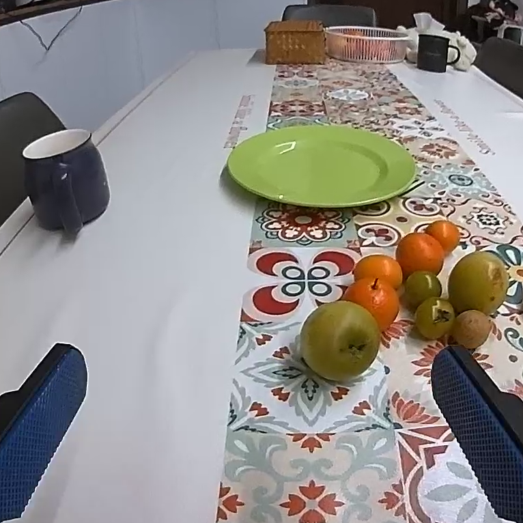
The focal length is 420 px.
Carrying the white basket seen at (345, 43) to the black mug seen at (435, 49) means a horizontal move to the right in the frame.
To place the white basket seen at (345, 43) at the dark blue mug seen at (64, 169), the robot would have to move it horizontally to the left in the image.
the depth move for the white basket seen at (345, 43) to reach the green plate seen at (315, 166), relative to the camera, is closer
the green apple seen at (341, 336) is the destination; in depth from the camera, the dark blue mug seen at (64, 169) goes closer
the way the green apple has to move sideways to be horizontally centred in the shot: left.
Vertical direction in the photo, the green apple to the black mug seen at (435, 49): up.
